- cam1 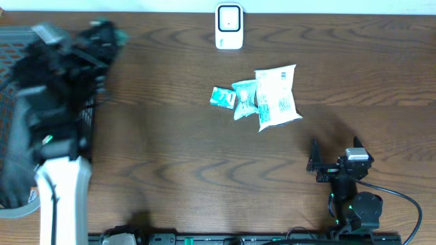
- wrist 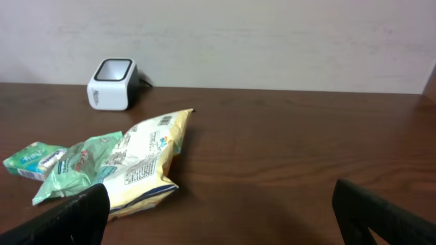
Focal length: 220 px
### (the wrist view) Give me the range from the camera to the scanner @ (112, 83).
474 millimetres

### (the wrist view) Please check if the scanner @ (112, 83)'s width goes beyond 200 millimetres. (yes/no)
no

